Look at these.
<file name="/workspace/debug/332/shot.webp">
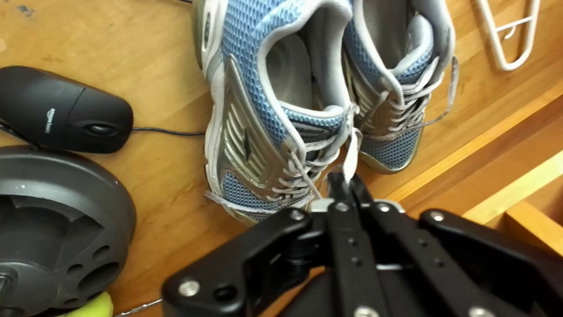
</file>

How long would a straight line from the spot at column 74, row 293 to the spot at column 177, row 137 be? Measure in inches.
7 in
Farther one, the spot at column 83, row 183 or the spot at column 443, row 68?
The spot at column 83, row 183
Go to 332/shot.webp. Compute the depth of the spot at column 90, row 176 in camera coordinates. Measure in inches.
12 in
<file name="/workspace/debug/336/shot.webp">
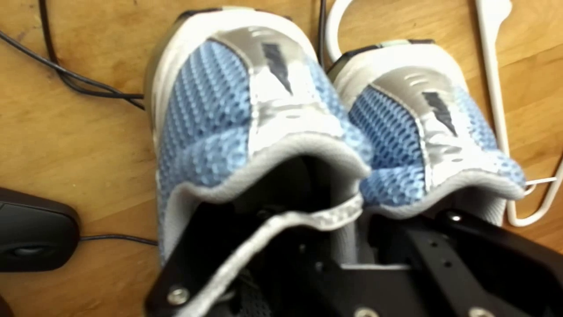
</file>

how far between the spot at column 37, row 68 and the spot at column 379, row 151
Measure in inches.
7 in
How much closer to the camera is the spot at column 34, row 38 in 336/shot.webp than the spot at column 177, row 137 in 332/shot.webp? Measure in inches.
6 in
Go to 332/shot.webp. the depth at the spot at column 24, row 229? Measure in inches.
11 in
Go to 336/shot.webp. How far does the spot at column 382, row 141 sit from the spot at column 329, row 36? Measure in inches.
4 in
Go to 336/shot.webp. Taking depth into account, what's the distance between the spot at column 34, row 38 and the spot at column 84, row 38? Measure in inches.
1 in
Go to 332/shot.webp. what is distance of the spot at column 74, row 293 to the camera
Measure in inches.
12 in
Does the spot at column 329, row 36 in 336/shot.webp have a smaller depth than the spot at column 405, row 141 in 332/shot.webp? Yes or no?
Yes
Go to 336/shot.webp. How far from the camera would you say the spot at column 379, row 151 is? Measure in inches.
5 in
